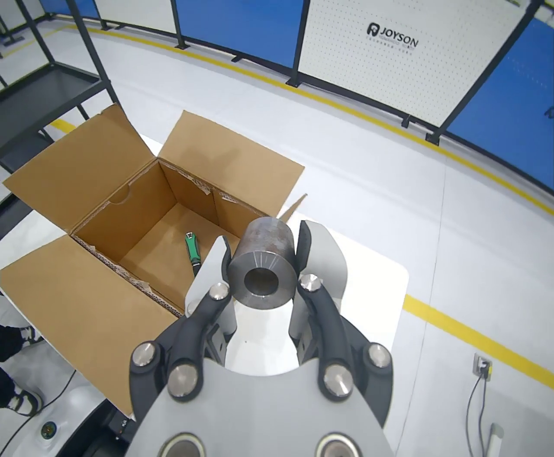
**Can you tell if the wrench at (191, 250) is more than 1 m away from the camera? (yes/no)**
no

**Can you tell if the grey metal cylinder at (262, 265) is more than 0.05 m away from the camera? (yes/no)**
yes

**Can you tell if the spot at (451, 204) is more than 3 m away from the camera? (yes/no)**
no

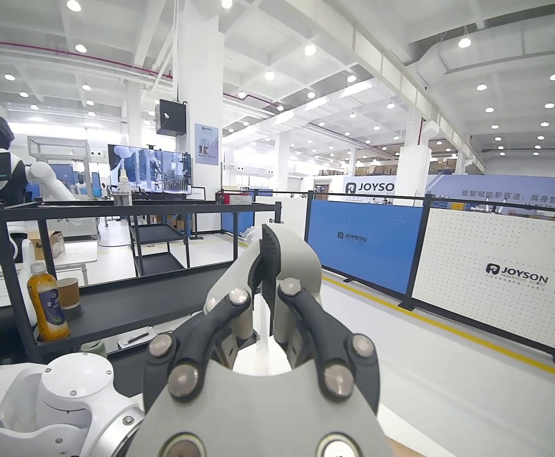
**Can you tell if the spot at (457, 433) is more than 0.72 m away from the camera? (yes/no)**
yes

**Can you tell if the paper cup at (70, 291) is more than 1.4 m away from the camera? (yes/no)**
no

**Can you tell if the orange drink bottle at (44, 302) is more than 0.33 m away from the camera? (yes/no)**
yes

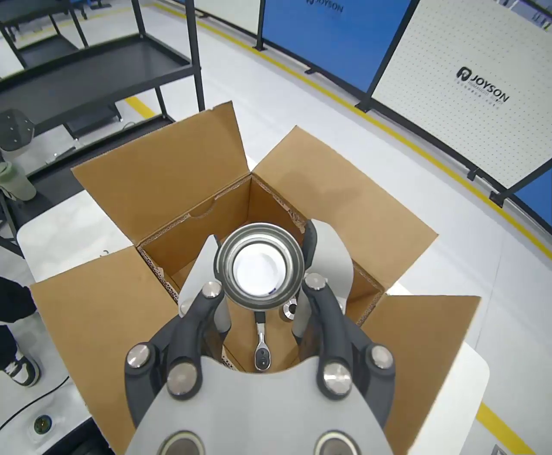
**Can you tell if the spot at (265, 110) is more than 1 m away from the camera? (yes/no)**
yes

**Can you tell if the can at (258, 270) is more than 0.2 m away from the camera? (yes/no)**
no

**Can you tell if the spot at (367, 137) is more than 1 m away from the camera? (yes/no)**
yes

